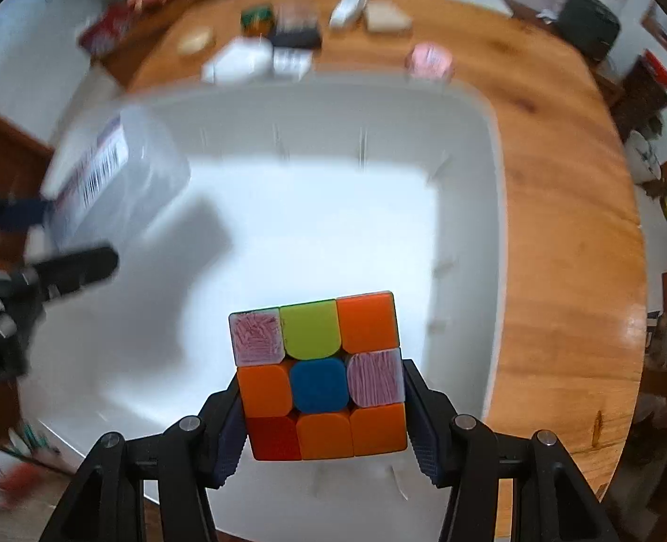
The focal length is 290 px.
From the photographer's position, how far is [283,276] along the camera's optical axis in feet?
0.636

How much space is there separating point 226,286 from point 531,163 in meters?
0.268

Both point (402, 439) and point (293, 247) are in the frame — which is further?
point (293, 247)

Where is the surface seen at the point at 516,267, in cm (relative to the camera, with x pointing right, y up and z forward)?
(13.4, 0.5, 18.3)

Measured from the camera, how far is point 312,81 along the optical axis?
4.58 inches

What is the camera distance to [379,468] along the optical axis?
0.541 feet

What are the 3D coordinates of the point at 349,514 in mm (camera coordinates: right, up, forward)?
(11, -150, 134)

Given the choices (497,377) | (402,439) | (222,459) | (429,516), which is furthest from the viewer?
(497,377)

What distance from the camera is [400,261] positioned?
0.189 m

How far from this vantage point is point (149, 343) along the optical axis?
0.632 ft

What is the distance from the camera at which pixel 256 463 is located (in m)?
0.171

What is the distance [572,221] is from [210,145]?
289 mm

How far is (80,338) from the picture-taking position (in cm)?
17.7

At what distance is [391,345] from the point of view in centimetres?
8.9

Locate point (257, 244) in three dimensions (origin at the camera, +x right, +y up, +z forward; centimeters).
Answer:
(-5.3, 1.9, 19.9)

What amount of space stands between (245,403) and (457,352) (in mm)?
119

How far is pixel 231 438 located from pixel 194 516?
35 millimetres

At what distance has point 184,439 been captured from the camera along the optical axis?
0.063 meters

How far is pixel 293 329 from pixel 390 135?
118mm

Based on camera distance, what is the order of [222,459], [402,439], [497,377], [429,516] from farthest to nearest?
[497,377], [429,516], [402,439], [222,459]

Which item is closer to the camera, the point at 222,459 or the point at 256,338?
the point at 222,459

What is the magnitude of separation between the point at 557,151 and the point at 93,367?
47.6cm

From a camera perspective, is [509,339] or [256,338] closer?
[256,338]
